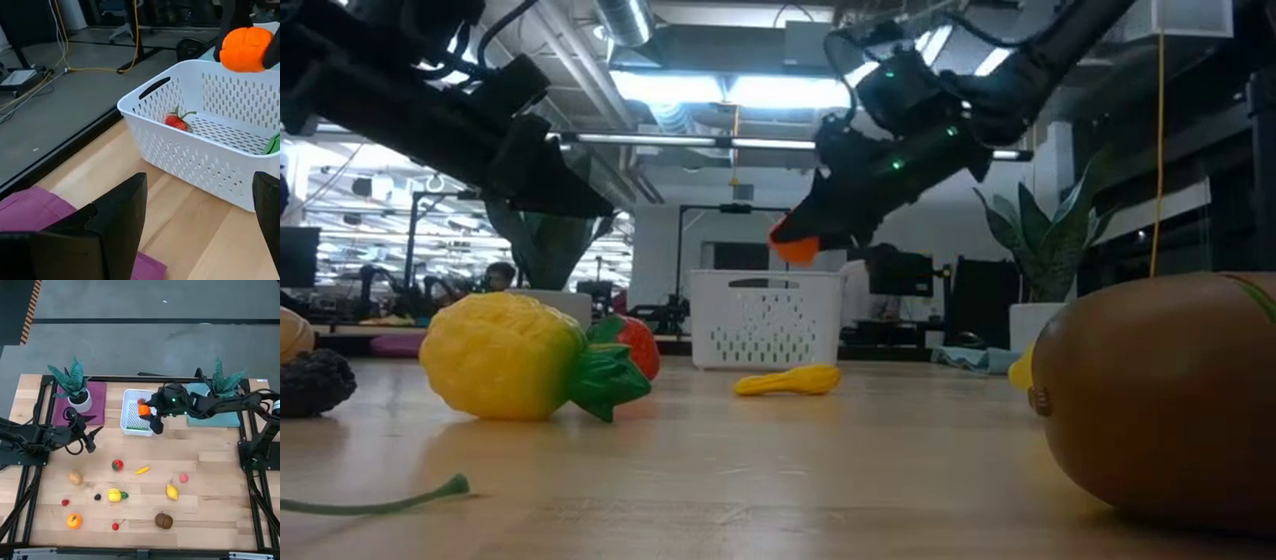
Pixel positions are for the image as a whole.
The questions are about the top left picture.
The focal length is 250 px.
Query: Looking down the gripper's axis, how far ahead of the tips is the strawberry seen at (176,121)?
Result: 241 mm.
